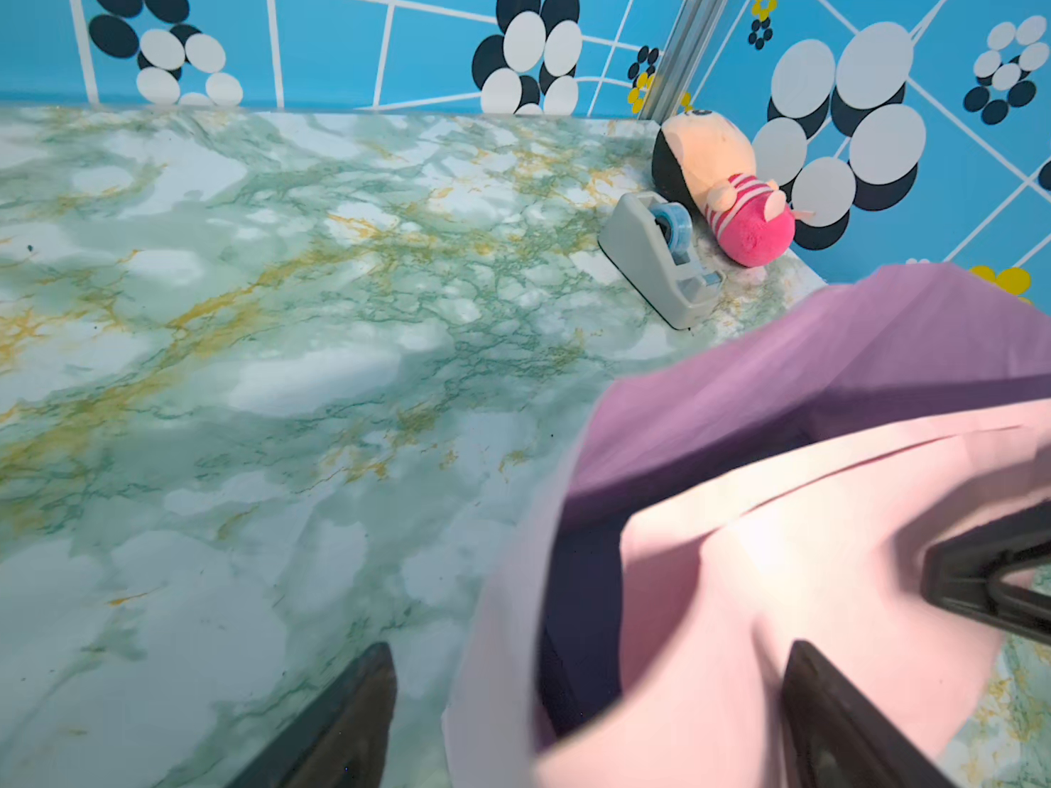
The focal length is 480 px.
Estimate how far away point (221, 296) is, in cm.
26.7
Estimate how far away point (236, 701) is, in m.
0.175
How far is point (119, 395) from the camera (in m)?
0.219
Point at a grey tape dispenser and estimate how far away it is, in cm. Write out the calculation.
Pixel: (645, 240)
Edges: (618, 201), (714, 307)
Size in the image = sqrt((714 - 618)^2 + (307 - 201)^2) = 143 px
True size ≈ 11.8 cm
Distance = focal length * true size / size in the image = 480 * 11.8 / 143 = 39.6 cm
